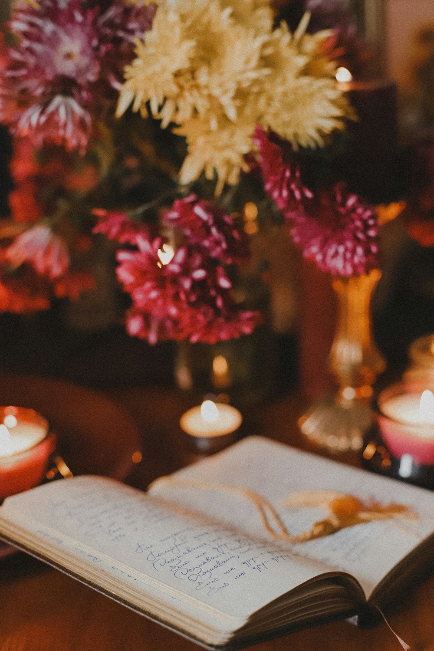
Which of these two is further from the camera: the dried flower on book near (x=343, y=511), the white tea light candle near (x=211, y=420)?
the white tea light candle
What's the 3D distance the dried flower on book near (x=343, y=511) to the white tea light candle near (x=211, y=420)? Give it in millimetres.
about 148 mm
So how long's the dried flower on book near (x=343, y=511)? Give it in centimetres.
about 6.9 cm
